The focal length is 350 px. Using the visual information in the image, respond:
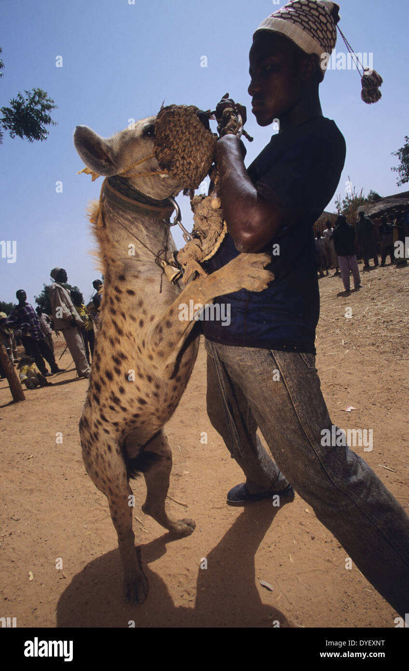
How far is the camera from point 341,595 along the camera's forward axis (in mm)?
2289

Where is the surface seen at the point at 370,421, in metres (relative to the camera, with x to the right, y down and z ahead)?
(1.88, 0.98, 4.00)

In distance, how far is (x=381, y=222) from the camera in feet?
60.8

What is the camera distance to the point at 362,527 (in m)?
1.61

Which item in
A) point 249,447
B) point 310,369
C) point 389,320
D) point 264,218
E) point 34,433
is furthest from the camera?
point 389,320

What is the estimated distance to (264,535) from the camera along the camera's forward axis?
2889 millimetres

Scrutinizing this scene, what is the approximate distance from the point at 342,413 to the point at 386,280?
8945 millimetres

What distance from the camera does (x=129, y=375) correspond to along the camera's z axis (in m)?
2.57

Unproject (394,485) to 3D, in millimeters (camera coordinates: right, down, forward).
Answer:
(1639, 1293, 3039)

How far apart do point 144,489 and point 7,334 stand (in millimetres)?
8658

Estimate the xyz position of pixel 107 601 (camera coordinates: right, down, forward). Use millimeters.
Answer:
(-737, 2016, 2668)

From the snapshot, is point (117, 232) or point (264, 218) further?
point (117, 232)

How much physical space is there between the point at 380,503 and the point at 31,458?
15.5ft

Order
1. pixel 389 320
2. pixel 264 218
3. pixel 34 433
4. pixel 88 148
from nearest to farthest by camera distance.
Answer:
pixel 264 218, pixel 88 148, pixel 34 433, pixel 389 320

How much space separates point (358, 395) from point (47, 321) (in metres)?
14.8

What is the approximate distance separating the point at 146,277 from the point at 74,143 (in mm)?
947

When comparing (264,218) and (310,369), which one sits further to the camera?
(310,369)

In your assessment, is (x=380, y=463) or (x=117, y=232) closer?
(x=117, y=232)

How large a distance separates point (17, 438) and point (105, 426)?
12.8 feet

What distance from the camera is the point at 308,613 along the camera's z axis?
2.23m

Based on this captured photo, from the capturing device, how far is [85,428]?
285 centimetres

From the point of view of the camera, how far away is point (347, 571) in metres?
2.46

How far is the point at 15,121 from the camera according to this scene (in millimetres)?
9250
